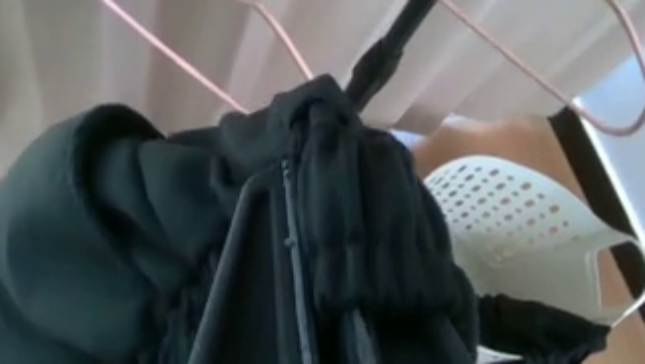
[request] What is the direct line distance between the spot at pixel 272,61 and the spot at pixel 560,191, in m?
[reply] Approximately 0.63 m.
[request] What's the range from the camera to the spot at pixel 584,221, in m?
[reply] Roughly 1.30 m from the viewpoint.
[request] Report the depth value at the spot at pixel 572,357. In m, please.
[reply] Depth: 1.13 m.
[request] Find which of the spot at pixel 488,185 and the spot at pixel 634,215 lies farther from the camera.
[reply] The spot at pixel 634,215 is deeper.
